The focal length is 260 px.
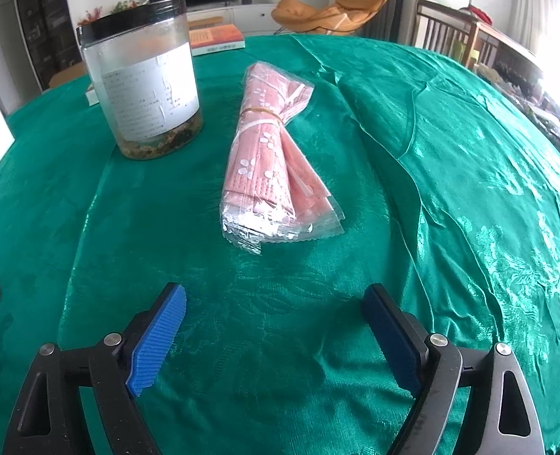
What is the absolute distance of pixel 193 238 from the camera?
13.9cm

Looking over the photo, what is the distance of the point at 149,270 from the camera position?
12.6 centimetres

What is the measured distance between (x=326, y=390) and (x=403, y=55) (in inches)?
21.84

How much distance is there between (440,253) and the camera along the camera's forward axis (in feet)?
0.431

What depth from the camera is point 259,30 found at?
6.672 ft

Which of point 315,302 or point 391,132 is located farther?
point 391,132

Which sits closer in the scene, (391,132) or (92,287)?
(92,287)

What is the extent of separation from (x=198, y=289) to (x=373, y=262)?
0.092 meters

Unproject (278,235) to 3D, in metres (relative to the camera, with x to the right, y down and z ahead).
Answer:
(-0.001, 0.004, 0.118)

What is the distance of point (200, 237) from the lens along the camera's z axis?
13.9cm

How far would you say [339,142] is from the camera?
19.0 centimetres

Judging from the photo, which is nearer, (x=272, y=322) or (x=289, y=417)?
(x=289, y=417)

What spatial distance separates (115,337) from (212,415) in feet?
0.179

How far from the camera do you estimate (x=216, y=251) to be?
134 millimetres

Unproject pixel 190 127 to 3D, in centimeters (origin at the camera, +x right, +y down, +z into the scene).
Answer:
(-7.3, -8.2, 18.8)

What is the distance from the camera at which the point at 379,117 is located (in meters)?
0.213

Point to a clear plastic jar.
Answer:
[146, 79]

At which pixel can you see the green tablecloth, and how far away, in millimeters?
[441, 191], 162 millimeters

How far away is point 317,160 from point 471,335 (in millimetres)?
152
